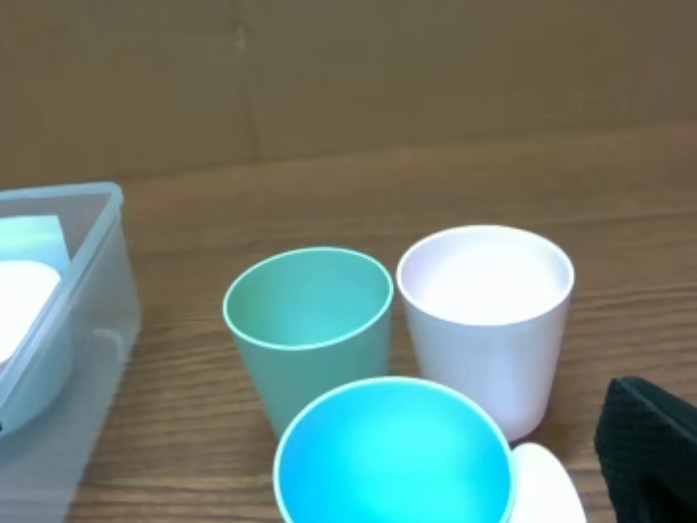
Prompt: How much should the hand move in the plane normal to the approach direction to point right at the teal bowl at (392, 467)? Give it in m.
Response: Move the gripper 0.039 metres right and 0.129 metres down.

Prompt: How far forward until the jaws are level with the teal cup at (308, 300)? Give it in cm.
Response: Estimated 20.4 centimetres.

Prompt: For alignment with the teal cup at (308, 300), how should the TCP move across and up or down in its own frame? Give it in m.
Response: In the tool frame, pointing the fingers straight at the teal cup at (308, 300) calls for a shift of 0.009 metres right and 0.123 metres down.

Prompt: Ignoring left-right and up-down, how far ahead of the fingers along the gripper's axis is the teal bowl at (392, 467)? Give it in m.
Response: 0.104 metres along the approach axis.

